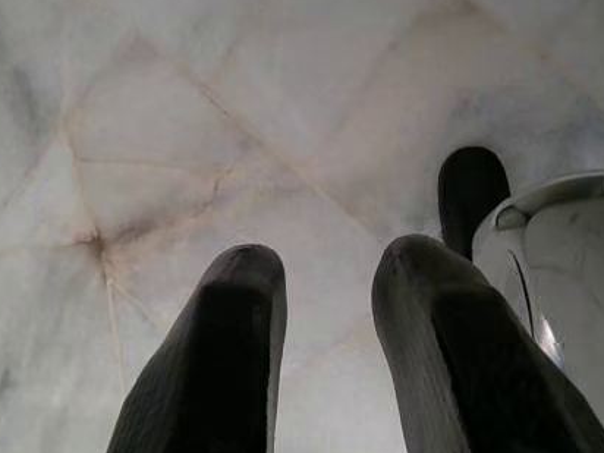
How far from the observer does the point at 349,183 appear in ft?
2.172

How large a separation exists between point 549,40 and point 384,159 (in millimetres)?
207

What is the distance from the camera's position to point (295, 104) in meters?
0.665

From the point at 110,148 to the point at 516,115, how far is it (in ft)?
1.508

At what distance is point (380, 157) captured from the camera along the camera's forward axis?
655 mm

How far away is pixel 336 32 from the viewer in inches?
25.69

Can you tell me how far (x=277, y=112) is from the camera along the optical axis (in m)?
0.668

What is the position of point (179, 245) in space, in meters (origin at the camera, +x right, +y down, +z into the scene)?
(-0.145, 0.022, 0.699)

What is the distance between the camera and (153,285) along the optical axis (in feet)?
2.325

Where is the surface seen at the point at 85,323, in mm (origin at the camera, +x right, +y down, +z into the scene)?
(-267, 119, 727)

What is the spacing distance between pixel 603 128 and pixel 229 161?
399 millimetres

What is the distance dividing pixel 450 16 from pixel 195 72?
287 mm

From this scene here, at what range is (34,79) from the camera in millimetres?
714

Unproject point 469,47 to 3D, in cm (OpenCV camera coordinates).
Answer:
(17.6, -18.9, 63.4)

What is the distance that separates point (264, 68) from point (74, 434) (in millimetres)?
509

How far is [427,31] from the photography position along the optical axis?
639 mm

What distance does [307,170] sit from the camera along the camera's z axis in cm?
66.8

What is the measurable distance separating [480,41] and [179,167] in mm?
359
